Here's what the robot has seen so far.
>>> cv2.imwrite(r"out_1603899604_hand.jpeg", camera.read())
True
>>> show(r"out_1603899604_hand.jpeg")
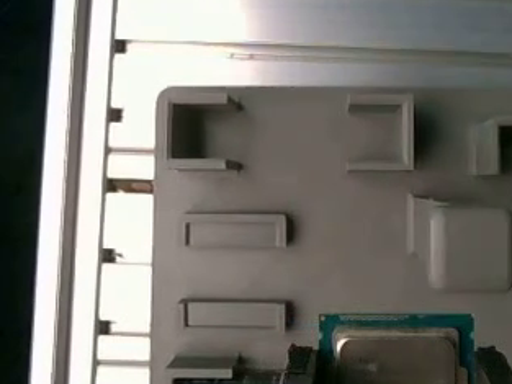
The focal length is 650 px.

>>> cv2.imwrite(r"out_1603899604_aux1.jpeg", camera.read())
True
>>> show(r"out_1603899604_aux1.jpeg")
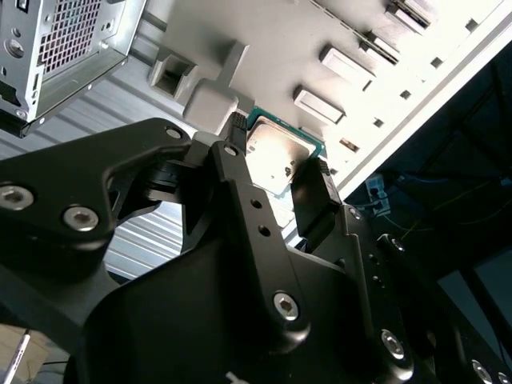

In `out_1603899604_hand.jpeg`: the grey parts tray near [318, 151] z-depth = 36.0 cm.
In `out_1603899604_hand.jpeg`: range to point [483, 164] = 32.7 cm.
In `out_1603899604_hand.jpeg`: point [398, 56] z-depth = 36.0 cm.
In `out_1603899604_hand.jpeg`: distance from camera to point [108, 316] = 38.7 cm.
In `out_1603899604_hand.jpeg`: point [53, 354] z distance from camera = 38.9 cm.
